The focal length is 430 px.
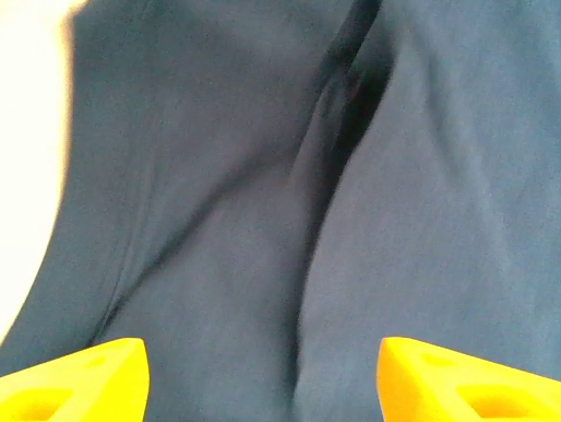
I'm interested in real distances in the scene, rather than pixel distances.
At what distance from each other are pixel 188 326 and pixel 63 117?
0.253 feet

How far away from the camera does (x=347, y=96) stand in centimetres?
15.8

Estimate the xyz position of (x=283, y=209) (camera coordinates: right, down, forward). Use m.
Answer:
(0.001, -0.001, 0.153)

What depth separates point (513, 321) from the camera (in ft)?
0.675

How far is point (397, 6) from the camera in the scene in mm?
162

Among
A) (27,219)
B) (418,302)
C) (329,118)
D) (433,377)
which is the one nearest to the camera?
(433,377)

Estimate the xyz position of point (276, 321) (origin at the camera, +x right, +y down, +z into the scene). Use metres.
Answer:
(-0.001, 0.040, 0.157)

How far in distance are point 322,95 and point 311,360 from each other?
98 millimetres

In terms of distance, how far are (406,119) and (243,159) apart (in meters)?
0.069

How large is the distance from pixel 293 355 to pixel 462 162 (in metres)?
0.106

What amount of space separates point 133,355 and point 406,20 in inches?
5.95

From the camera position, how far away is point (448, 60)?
6.86 inches

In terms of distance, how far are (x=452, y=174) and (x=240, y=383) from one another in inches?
4.66

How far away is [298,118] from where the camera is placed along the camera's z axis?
0.151m

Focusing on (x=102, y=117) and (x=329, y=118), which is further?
(x=329, y=118)

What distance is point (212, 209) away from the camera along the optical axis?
143mm

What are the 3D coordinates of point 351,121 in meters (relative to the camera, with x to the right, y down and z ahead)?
(0.026, -0.033, 0.160)

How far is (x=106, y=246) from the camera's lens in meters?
0.131

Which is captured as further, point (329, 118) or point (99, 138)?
point (329, 118)

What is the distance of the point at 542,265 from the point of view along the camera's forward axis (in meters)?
0.209

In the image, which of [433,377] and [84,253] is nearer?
[433,377]

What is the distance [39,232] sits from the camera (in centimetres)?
12.3

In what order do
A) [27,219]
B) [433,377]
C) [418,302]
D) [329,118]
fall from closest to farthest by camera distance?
[433,377], [27,219], [329,118], [418,302]
